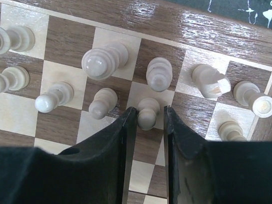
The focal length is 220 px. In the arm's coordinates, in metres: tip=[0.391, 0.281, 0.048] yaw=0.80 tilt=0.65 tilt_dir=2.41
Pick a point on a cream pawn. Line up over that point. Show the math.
Cream pawn: pixel (148, 114)
Going straight down, the gripper lands at: (148, 111)
Gap right in the picture ≈ 0.000 m
Gap up in the picture ≈ 0.000 m
Picture right, in the arm's axes = (cos(yaw), sin(yaw)) = (cos(0.80), sin(0.80)) = (0.697, 0.717)
Picture up, in the arm's axes = (-sin(yaw), cos(yaw)) = (-0.717, 0.697)
Move = gap right · picture right + gap up · picture up = 0.000 · (0.697, 0.717) + 0.000 · (-0.717, 0.697) = (0.000, 0.000) m
Goal = tip + move = (0.391, 0.281) + (0.000, 0.000) = (0.391, 0.281) m
Length of the move = √(0.000² + 0.000²) = 0.000 m
Lined up already (within 0.02 m)? 0.000 < 0.02, so yes
